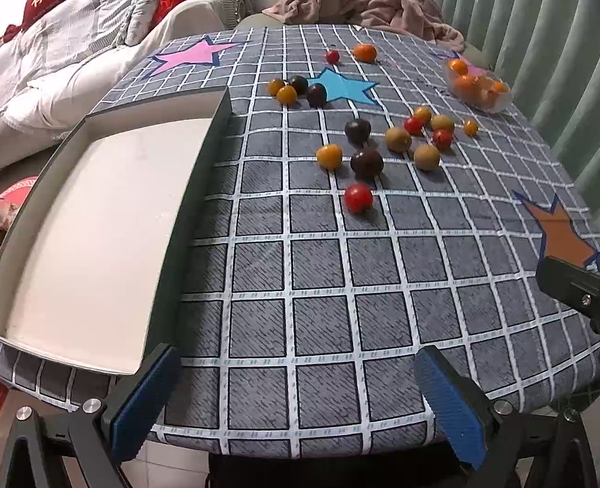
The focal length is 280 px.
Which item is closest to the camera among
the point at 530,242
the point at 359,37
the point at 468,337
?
the point at 468,337

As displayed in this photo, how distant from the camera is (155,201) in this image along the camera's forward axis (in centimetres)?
21.4

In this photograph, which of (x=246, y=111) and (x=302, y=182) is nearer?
(x=302, y=182)

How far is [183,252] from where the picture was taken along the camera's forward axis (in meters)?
0.17

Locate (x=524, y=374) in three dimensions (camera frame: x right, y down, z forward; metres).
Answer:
(0.163, 0.089, 0.137)

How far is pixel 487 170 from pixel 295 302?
0.844 ft

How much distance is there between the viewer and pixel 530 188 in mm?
248

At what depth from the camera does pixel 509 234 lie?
20.7cm

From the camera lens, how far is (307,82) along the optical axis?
31.2 cm

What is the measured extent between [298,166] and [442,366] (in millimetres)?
199

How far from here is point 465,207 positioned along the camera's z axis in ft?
0.72

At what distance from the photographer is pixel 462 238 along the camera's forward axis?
20.2 cm

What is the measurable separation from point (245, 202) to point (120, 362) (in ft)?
0.49

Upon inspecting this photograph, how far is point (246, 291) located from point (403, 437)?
0.13 metres

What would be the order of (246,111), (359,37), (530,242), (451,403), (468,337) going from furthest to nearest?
(359,37) > (246,111) > (530,242) > (468,337) > (451,403)

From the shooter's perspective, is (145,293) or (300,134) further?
(300,134)

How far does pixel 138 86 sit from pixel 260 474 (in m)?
0.57

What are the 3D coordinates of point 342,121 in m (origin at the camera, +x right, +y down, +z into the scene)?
(0.046, -0.133, 0.282)

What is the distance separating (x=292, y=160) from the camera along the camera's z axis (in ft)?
0.81

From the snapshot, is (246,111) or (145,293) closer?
(145,293)

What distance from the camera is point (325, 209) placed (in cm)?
21.3

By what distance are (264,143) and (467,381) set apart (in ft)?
0.80

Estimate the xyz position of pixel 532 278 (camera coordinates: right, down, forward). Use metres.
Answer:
(0.202, 0.025, 0.181)
